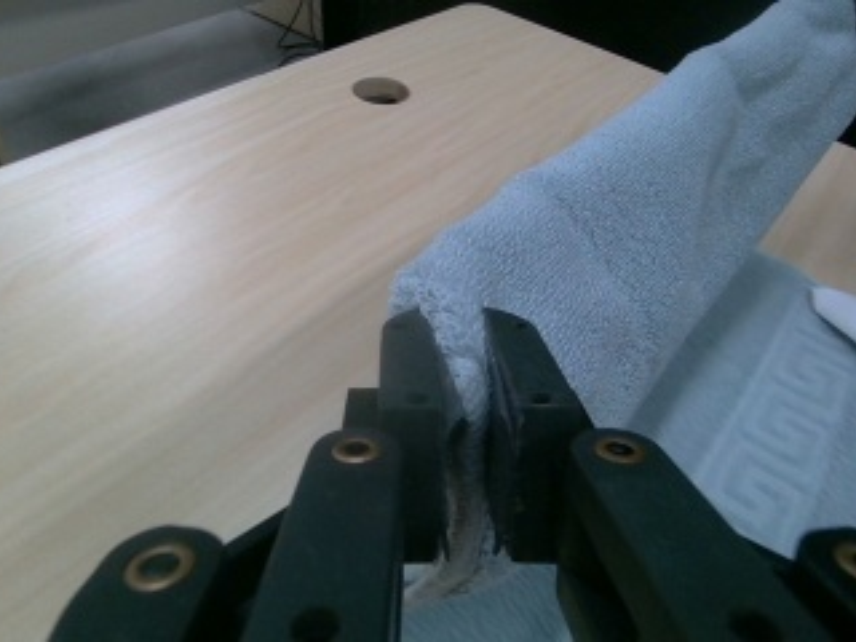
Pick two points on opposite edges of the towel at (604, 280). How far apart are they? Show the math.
Real span ≈ 7.3 cm
Endpoints: (498, 193), (680, 343)
Span in pixels = √((680 − 498)² + (343 − 193)²) = 236 px
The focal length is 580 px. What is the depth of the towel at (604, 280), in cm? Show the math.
Distance from the camera = focal length × real span ÷ span in pixels = 580 × 7.3 ÷ 236 = 17.9 cm
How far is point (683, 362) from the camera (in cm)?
31.4
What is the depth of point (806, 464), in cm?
28.1
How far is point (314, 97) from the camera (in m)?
0.47
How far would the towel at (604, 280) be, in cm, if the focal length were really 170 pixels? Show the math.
Distance from the camera = focal length × real span ÷ span in pixels = 170 × 7.3 ÷ 236 = 5.3 cm
